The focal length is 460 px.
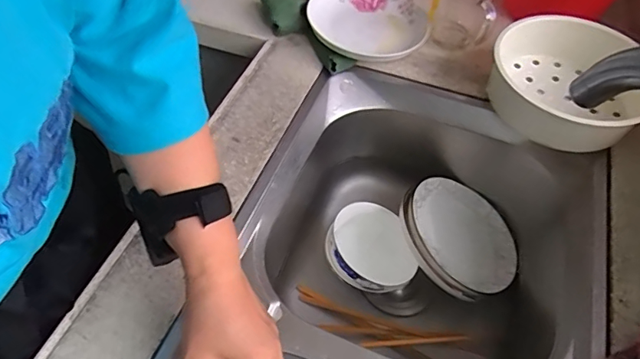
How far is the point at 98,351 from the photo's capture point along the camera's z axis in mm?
407

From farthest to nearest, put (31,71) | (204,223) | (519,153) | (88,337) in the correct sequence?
(519,153) > (88,337) > (204,223) > (31,71)

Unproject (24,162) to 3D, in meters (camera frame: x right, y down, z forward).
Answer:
(-0.151, -0.009, 0.233)

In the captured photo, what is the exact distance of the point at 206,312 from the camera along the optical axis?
343 millimetres

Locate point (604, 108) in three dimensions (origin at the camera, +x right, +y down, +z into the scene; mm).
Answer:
(375, -94, 624)

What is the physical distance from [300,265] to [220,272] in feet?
0.99

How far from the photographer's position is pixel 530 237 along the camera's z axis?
0.66 meters

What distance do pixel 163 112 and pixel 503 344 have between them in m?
0.47

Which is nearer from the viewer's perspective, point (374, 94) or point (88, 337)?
point (88, 337)

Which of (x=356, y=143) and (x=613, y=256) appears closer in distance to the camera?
(x=613, y=256)

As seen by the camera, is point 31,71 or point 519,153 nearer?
point 31,71

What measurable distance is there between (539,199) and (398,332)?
0.26 m

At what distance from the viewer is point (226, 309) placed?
345 millimetres

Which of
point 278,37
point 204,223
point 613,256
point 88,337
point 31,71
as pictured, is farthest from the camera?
point 278,37

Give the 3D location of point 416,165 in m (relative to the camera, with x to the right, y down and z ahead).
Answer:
(0.144, -0.021, 0.699)

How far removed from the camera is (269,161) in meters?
0.55

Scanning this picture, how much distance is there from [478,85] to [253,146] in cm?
31.8

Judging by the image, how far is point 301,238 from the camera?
0.66 m

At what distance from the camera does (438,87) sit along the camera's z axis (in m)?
0.64

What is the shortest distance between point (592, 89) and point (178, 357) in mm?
385

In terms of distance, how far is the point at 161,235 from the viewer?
1.187 feet

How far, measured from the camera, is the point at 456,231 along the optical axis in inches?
26.38

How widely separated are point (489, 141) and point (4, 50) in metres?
0.56
